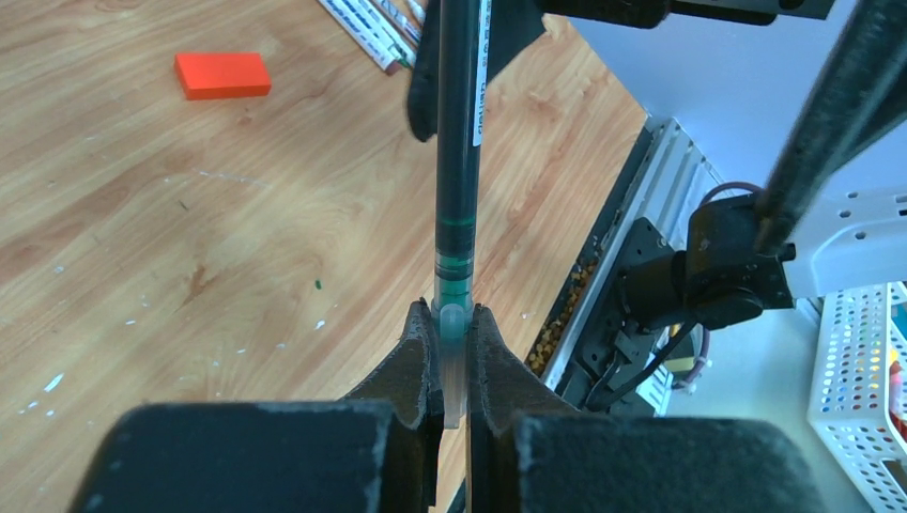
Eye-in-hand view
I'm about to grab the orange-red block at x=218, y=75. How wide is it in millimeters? 28 millimeters
